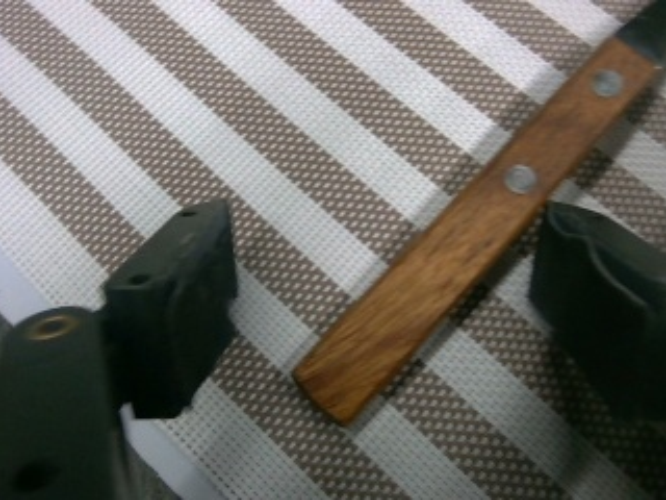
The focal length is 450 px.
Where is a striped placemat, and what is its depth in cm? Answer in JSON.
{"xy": [109, 111], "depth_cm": 11.5}
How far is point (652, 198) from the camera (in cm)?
10.5
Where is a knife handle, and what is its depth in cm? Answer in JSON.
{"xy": [371, 342], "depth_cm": 9.2}
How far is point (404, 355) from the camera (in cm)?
9.1
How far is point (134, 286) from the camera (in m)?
0.066
